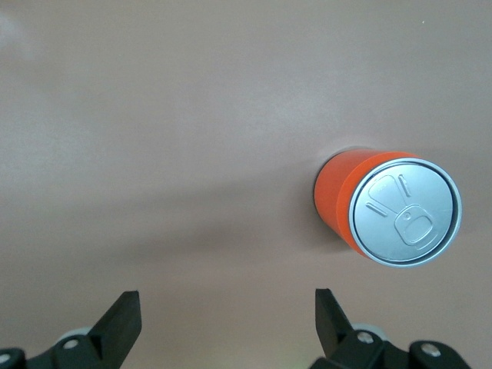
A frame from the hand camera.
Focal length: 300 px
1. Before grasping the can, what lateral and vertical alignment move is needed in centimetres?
Right by 22 cm and up by 0 cm
